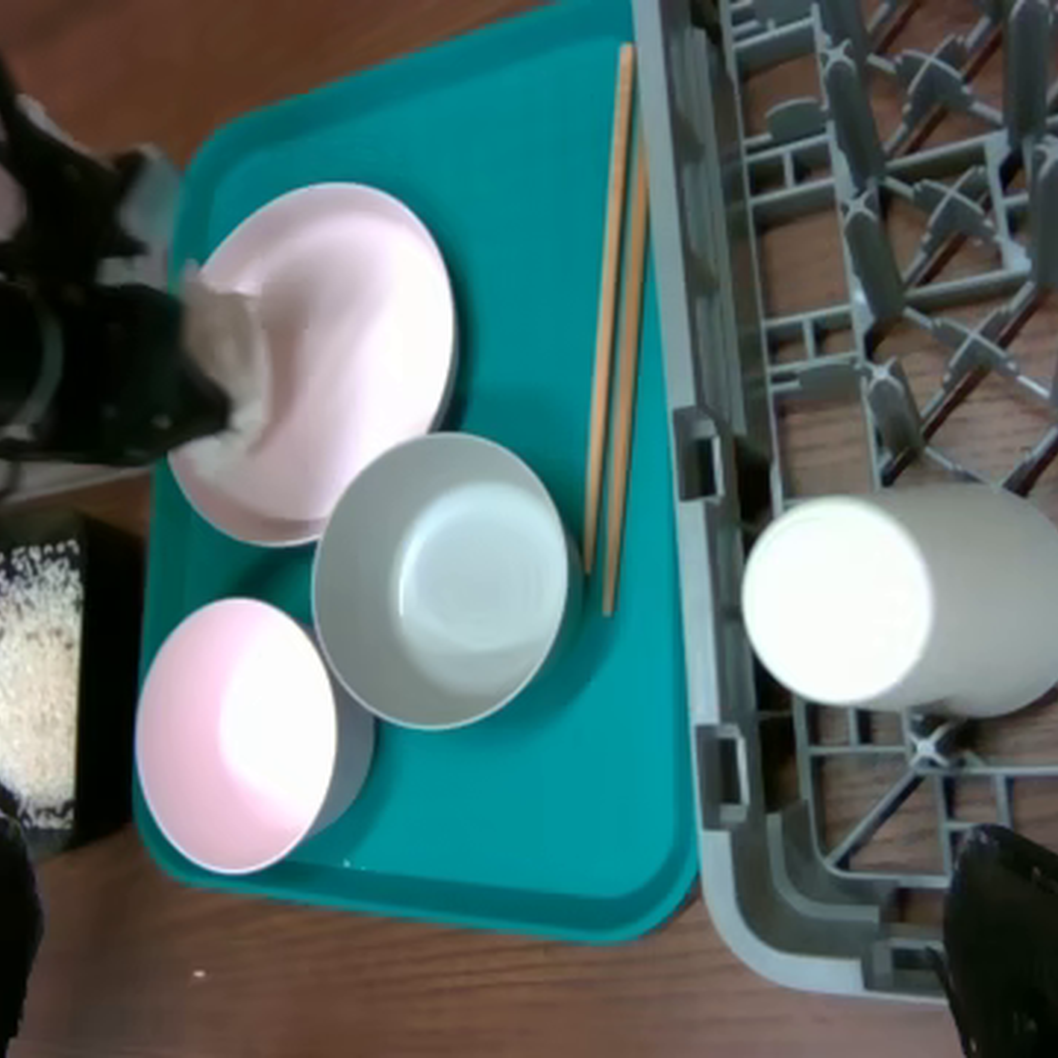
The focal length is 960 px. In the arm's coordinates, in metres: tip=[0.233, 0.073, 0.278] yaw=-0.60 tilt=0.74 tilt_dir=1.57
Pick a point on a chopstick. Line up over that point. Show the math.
Chopstick: pixel (609, 230)
Where the gripper would land: (850, 741)
Error right in the picture ≈ -0.088 m
Error up in the picture ≈ 0.215 m
Picture right, in the arm's axes = (cos(yaw), sin(yaw)) = (cos(-0.60), sin(-0.60)) = (0.825, -0.565)
Picture up, in the arm's axes = (-sin(yaw), cos(yaw)) = (0.565, 0.825)
Move = error right × picture right + error up × picture up = -0.088 × (0.825, -0.565) + 0.215 × (0.565, 0.825) = (0.049, 0.227) m
Goal = tip + move = (0.233, 0.073) + (0.049, 0.227) = (0.282, 0.300) m
Distance to move = √(0.049² + 0.227²) = 0.232 m
Lined up before the move (within 0.02 m)? 0.232 ≥ 0.02, so no
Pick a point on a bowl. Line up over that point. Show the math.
Bowl: pixel (442, 556)
Where the gripper would land: (850, 741)
Error right in the picture ≈ -0.172 m
Error up in the picture ≈ 0.076 m
Picture right, in the arm's axes = (cos(yaw), sin(yaw)) = (cos(-0.60), sin(-0.60)) = (0.825, -0.565)
Picture up, in the arm's axes = (-sin(yaw), cos(yaw)) = (0.565, 0.825)
Move = error right × picture right + error up × picture up = -0.172 × (0.825, -0.565) + 0.076 × (0.565, 0.825) = (-0.099, 0.160) m
Goal = tip + move = (0.233, 0.073) + (-0.099, 0.160) = (0.134, 0.233) m
Distance to move = √((-0.099)² + 0.160²) = 0.188 m
Lined up before the move (within 0.02 m)? 0.188 ≥ 0.02, so no
